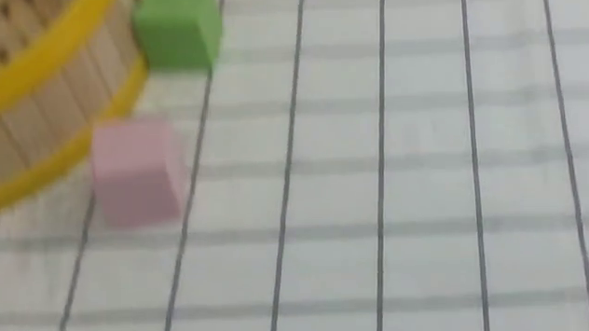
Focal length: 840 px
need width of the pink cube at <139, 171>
4.4 cm
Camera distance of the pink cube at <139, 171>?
38.8 cm
